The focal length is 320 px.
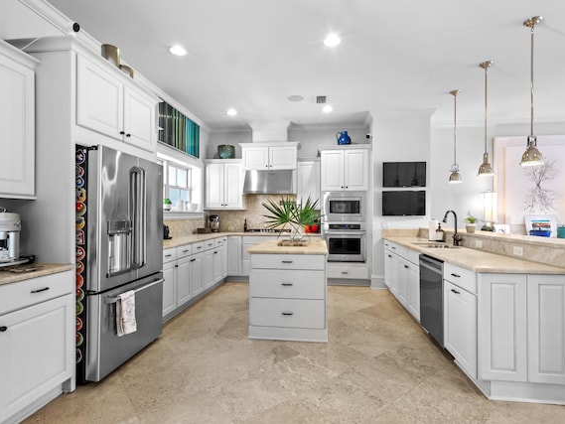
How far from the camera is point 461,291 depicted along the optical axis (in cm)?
244

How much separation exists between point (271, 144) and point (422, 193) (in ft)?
8.78

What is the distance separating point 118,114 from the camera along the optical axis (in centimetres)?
266

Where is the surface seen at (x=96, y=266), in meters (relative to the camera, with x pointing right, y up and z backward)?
(-1.31, -0.38, -2.29)

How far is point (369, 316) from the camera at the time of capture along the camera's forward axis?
390cm

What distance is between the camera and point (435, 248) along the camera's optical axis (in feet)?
11.2

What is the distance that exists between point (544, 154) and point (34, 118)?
725 cm

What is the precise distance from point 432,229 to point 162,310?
350 centimetres

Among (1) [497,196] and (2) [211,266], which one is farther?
(1) [497,196]

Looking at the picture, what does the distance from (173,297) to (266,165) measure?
116 inches

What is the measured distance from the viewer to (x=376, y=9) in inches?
103

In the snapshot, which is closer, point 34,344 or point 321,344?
point 34,344

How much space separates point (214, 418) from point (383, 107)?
4.69m

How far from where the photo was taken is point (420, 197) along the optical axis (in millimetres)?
5232

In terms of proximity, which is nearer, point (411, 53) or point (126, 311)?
point (126, 311)

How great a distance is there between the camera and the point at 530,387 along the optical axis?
2.15m

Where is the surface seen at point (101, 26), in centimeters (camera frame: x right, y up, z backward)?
(-156, 161, -281)

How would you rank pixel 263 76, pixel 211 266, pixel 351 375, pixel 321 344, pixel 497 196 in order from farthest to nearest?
pixel 497 196
pixel 211 266
pixel 263 76
pixel 321 344
pixel 351 375

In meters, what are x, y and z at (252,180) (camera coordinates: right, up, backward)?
(-0.54, 0.57, -5.85)

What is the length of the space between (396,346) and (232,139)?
483 cm

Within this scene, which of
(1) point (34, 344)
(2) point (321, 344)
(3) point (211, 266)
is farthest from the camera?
(3) point (211, 266)

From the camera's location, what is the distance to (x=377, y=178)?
538cm

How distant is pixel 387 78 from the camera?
3998mm
